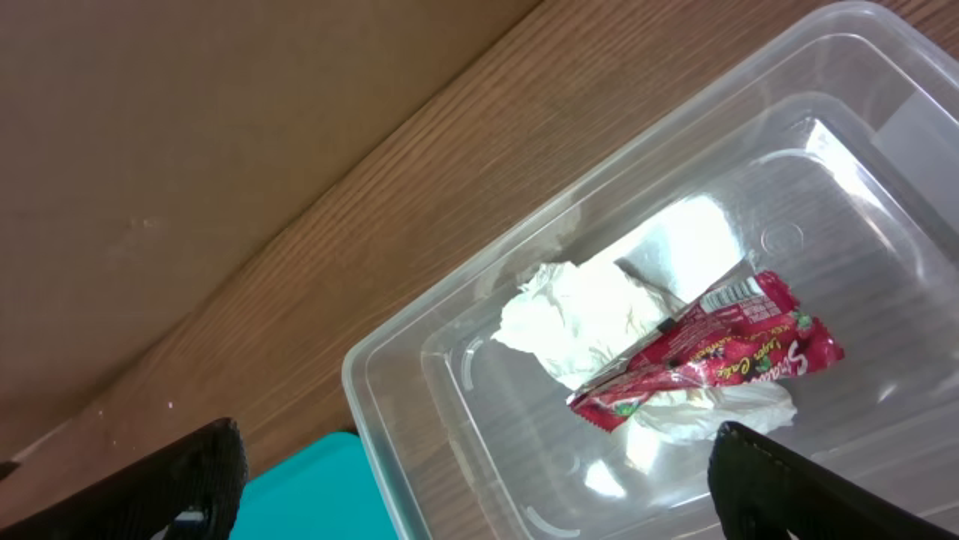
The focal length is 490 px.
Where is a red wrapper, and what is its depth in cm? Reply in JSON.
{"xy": [743, 338], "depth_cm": 24.7}
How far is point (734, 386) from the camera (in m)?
0.26
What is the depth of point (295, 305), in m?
0.48
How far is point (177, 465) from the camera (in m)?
0.07
